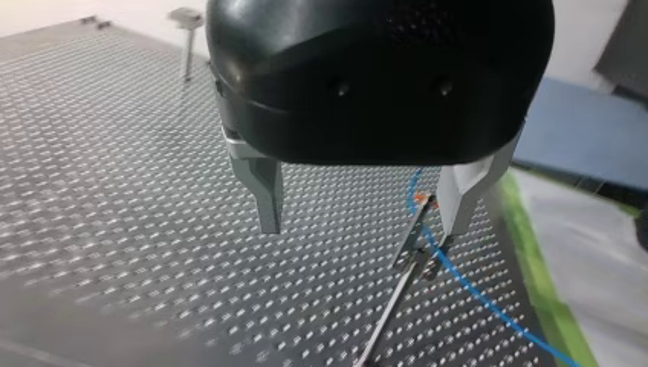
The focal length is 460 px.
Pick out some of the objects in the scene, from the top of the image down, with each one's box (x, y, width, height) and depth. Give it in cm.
1. metal post: [180, 29, 16, 52], 77.9 cm
2. blue flat panel: [515, 78, 133, 112], 111.0 cm
3. metal rod tool: [353, 196, 83, 171], 32.0 cm

